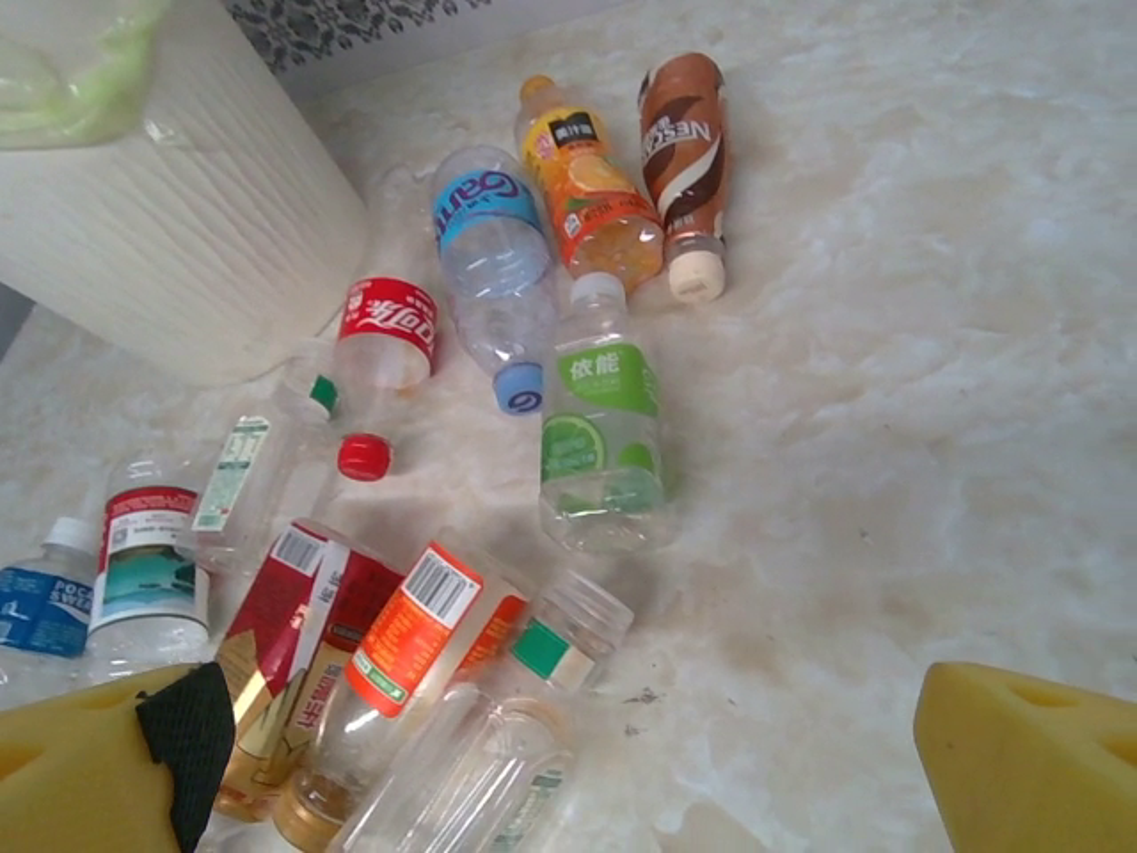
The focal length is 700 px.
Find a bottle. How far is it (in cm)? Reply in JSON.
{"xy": [475, 781], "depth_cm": 31.8}
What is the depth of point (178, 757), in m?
0.083
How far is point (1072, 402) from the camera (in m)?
0.320
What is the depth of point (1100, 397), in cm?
31.6
